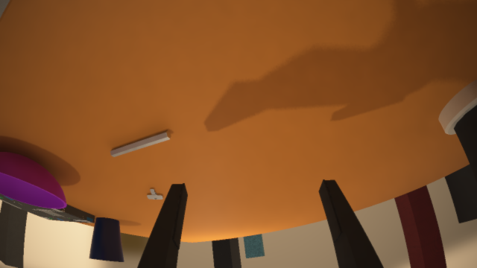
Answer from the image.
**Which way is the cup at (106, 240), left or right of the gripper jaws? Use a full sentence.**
In this image, the cup at (106, 240) sits on the gripper's left.

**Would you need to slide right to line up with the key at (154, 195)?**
No

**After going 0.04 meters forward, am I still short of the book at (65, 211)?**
Yes

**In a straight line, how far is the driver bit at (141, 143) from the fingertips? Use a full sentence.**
Measured at the fingertips, my distance to the driver bit at (141, 143) is 0.091 meters.

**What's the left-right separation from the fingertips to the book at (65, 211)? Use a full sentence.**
The arm's lateral step to align the jaws with the book at (65, 211) is 0.321 meters to the left.

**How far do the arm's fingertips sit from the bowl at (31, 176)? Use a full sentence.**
The distance separating the bowl at (31, 176) from the fingertips is 0.200 meters.

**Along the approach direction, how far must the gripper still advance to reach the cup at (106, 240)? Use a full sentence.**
The forward distance from the fingertips along the approach axis to the cup at (106, 240) is 0.085 meters.

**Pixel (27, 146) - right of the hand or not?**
No

